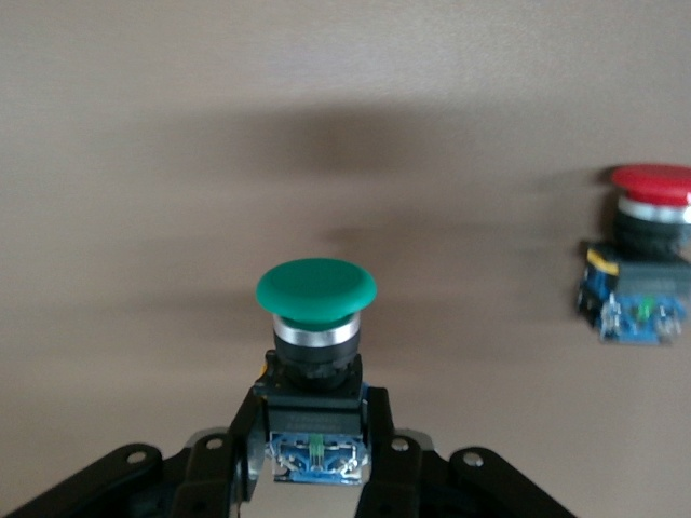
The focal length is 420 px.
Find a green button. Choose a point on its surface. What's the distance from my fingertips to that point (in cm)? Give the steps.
Where the fingertips would meet: pixel (320, 412), depth ≈ 16.4 cm
Green button: pixel (317, 290), depth ≈ 13.4 cm
Ahead = object depth - fingertip depth = 13.4 - 16.4 = -3.0 cm
Right of the fingertips ≈ 0.1 cm
Down from the fingertips ≈ -5.0 cm
Total distance = sqrt(ahead^2 + right^2 + down^2) = sqrt((-3.0)^2 + 0.1^2 + (-5.0)^2) = 5.8 cm
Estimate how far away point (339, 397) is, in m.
0.139
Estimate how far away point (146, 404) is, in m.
0.263
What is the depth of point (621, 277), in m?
0.183
